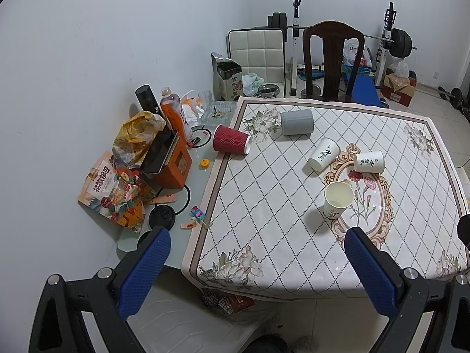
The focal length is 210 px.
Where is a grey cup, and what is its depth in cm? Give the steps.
Position in the image: (295, 122)
Edges: (281, 123), (313, 121)
Size in pixels = sqrt((313 - 281)^2 + (123 - 121)^2) = 32 px
Physical size: about 10.8 cm
Distance from the camera = focal length * physical size / size in pixels = 210 * 10.8 / 32 = 70.9 cm
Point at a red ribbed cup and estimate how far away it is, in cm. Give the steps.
Position in the image: (228, 139)
Edges: (213, 136), (251, 144)
Size in pixels = sqrt((251 - 213)^2 + (144 - 136)^2) = 39 px
Physical size: about 12.1 cm
Distance from the camera = focal length * physical size / size in pixels = 210 * 12.1 / 39 = 65.2 cm
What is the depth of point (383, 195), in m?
0.555
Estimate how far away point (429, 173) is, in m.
0.579
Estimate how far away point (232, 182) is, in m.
0.637
